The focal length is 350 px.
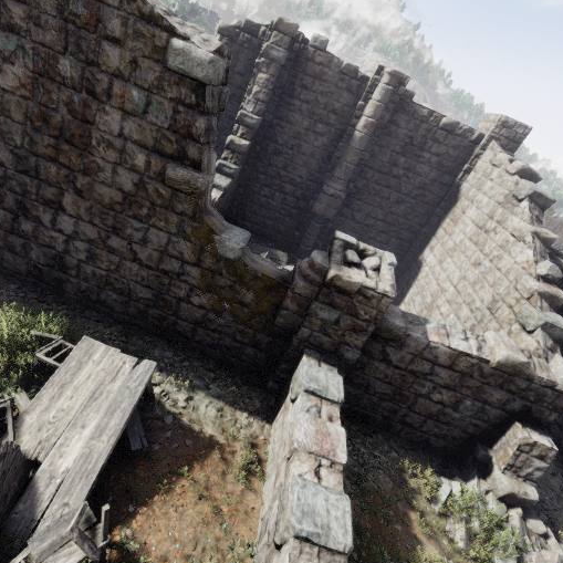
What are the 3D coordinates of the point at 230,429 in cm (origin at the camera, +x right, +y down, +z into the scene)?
(-98, 282, 697)

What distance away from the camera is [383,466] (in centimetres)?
784

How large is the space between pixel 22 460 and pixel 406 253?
15082 mm

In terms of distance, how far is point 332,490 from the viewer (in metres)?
4.91

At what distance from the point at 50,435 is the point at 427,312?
11.7 metres

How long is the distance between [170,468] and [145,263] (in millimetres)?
3846

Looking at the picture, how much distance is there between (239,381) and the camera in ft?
26.8

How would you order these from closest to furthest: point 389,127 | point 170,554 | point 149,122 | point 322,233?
point 170,554 → point 149,122 → point 389,127 → point 322,233

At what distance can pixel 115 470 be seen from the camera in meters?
5.47

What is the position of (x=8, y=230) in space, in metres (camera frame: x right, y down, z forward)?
(-5.79, -1.10, 7.34)

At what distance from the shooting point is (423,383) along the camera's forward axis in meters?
7.96

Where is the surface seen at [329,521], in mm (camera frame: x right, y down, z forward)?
(579, 2922, 4538)

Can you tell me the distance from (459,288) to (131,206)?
10175 mm

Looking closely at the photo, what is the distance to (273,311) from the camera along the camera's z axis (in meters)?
7.55

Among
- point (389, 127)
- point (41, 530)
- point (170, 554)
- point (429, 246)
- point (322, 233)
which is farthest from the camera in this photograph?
point (322, 233)

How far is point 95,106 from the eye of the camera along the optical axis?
5.95m

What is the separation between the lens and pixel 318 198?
14855 mm

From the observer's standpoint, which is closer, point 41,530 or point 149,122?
point 41,530

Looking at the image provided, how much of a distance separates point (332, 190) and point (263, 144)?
3564 millimetres

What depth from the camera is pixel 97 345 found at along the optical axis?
6.19 meters

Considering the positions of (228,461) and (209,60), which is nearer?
(209,60)

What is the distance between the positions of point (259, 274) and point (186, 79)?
373 centimetres

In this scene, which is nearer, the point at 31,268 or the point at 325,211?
the point at 31,268
